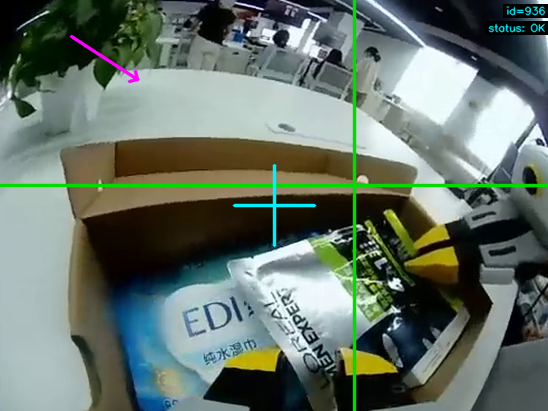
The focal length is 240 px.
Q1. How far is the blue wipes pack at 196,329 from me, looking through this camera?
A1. 4.6 inches

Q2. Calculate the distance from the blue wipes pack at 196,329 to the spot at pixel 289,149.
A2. 10.0 inches

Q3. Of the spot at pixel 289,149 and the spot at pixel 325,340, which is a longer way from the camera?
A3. The spot at pixel 289,149

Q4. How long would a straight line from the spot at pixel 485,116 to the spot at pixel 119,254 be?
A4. 192.5 inches

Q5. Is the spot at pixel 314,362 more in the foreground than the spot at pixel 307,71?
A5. Yes

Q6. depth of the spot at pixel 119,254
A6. 4.5 inches

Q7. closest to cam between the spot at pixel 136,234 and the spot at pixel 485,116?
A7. The spot at pixel 136,234

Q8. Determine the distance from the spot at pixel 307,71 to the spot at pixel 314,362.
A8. 143.6 inches

